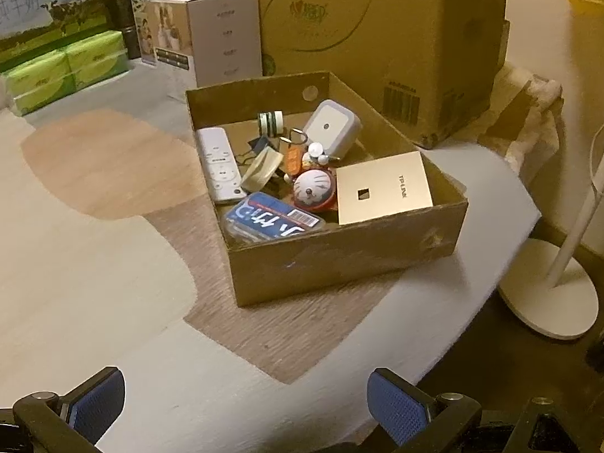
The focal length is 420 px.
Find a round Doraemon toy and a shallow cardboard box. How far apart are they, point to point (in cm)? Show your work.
Round Doraemon toy: at (317, 185), depth ~ 38.6 cm
Shallow cardboard box: at (332, 256), depth ~ 32.5 cm
Offset across the image ~ 7.0 cm
Depth offset = 38.6 - 32.5 = 6.1 cm
Distance = sqrt(offset across the image**2 + depth offset**2) = sqrt(7.0**2 + 6.1**2) = 9.3 cm
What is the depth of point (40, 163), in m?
0.555
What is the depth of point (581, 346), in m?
0.776
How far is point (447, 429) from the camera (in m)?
0.074
